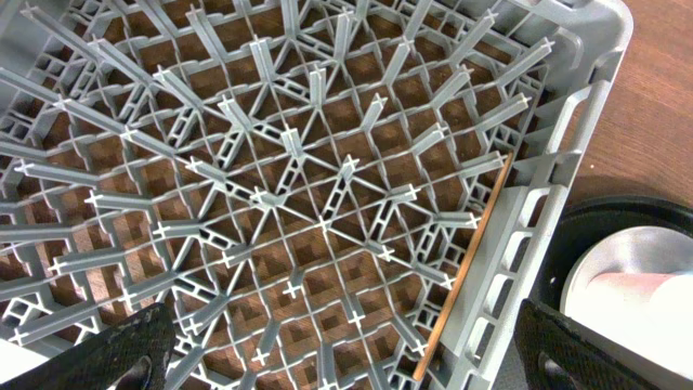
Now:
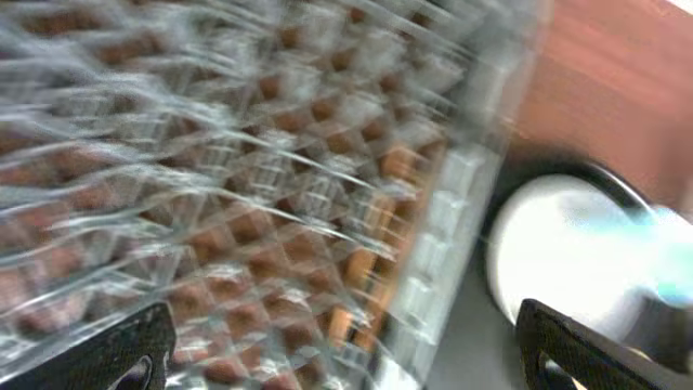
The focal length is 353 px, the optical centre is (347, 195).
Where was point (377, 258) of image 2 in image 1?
[432, 286]
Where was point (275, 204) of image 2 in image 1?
[334, 224]
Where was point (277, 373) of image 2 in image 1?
out of view
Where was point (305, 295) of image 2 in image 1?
[359, 317]
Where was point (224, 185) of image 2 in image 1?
[287, 204]
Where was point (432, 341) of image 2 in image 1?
[487, 377]
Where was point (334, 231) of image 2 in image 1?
[391, 255]
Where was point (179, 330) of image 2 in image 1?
[235, 340]
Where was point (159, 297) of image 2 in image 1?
[222, 306]
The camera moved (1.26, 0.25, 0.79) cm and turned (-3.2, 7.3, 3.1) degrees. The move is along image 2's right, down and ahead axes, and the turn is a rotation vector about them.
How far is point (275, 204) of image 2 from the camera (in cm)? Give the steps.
In image 1: (334, 224)
Lens distortion: small
With the camera's turn undone = (334, 224) rotated by (3.2, -7.3, -3.1) degrees = (290, 206)
Disparity in x = 290 − 275 = 15 px
Pixels from centre = 290 − 347 = -57 px
Depth = (focal length × move right − pixels from centre × move ahead) ÷ disparity = (353 × 1.26 − (-57) × 0.79) ÷ 15 = (444.78 − (-45.03)) ÷ 15 = 489.81 ÷ 15 = 32.7 cm
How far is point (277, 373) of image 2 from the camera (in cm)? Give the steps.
In image 1: out of view, so can't triangulate
Estimated depth ≈ 33.6 cm
